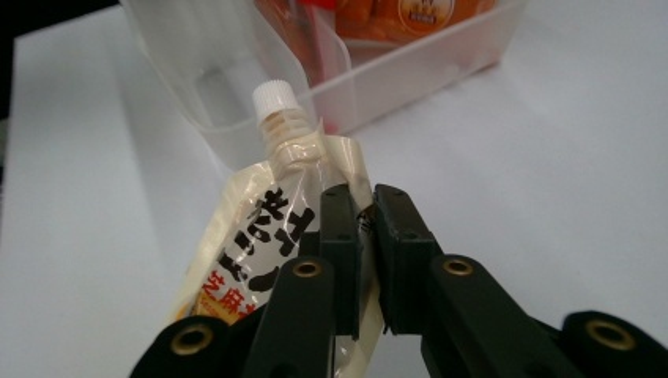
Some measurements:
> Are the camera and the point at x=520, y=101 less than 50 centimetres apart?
yes
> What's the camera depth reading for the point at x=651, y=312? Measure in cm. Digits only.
14.8
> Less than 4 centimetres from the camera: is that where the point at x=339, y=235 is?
no
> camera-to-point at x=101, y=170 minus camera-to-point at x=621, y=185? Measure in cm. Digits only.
4.5
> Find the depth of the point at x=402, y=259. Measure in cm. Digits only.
7.6
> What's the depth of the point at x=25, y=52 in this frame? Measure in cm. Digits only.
32.0
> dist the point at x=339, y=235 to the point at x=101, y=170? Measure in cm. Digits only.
21.9
